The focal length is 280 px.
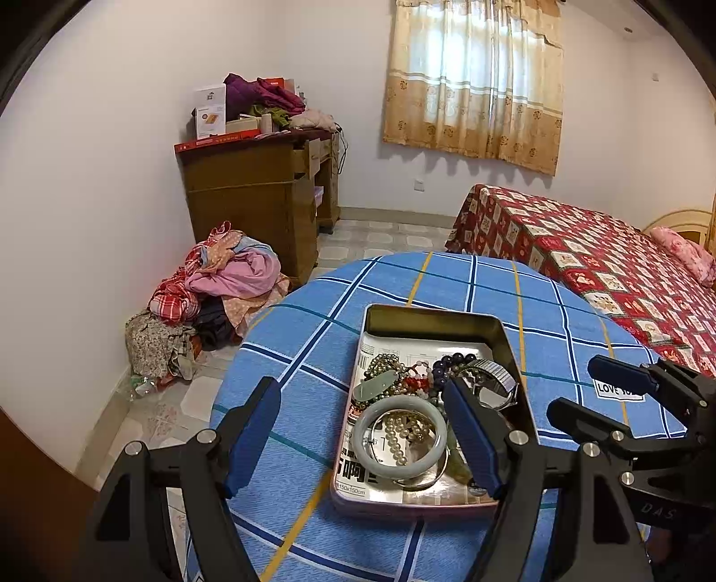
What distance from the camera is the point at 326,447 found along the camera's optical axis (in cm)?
20.0

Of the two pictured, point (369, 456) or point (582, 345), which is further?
point (582, 345)

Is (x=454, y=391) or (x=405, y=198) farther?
(x=405, y=198)

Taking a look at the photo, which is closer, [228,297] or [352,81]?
[228,297]

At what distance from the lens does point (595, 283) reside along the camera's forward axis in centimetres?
46.0

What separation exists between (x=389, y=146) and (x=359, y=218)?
0.672 metres

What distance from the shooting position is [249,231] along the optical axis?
3.835 feet

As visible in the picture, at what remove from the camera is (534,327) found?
0.320 m

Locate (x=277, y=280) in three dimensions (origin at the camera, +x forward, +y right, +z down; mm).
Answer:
(1174, -369, -125)

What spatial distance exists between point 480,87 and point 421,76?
17.86 inches

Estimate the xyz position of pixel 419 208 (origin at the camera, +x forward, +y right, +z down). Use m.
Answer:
(2.179, 0.494, -0.844)

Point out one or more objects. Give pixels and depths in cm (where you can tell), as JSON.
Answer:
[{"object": "red patterned cover", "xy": [604, 260]}, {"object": "blue plaid cloth", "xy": [313, 340], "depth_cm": 29.0}, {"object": "pale jade bangle", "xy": [372, 457]}, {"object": "dark bead bracelet", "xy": [452, 361]}, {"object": "metal watch", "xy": [492, 372], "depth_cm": 21.3}, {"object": "open pink tin box", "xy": [495, 344], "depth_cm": 27.5}]

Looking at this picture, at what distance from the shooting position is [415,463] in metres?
0.168

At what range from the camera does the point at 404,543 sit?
0.136 metres

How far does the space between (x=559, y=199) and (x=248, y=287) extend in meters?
2.547

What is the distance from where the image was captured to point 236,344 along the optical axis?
1.082 m

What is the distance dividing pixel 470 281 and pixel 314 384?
284mm

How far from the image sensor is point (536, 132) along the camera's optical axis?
1.524 meters
